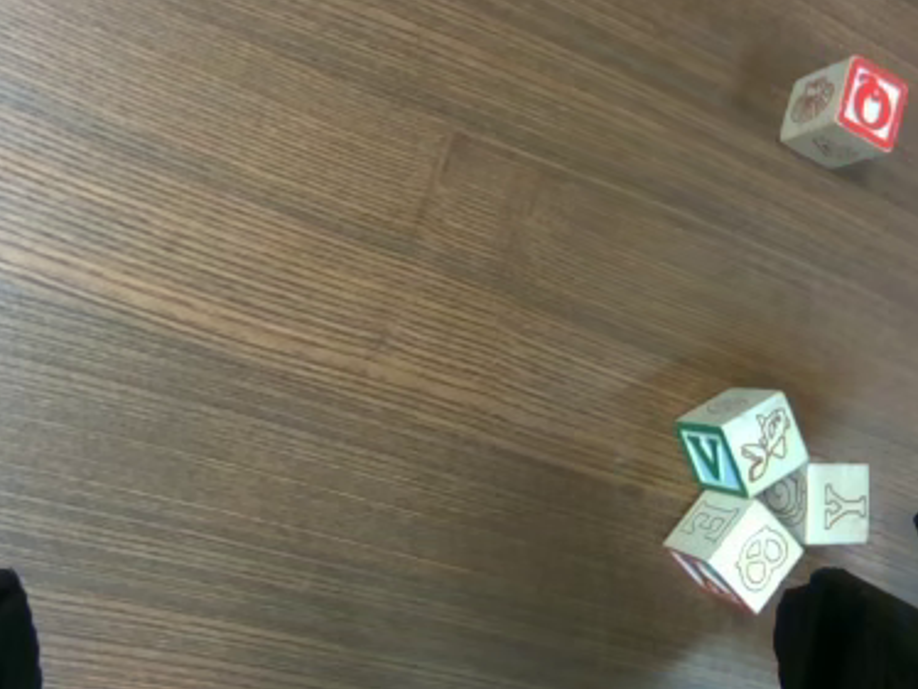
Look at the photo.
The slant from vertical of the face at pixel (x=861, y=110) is 89 degrees.
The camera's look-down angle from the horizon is 69 degrees.
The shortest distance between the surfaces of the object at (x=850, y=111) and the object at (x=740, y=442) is 102 mm.
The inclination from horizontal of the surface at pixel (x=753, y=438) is 1 degree.
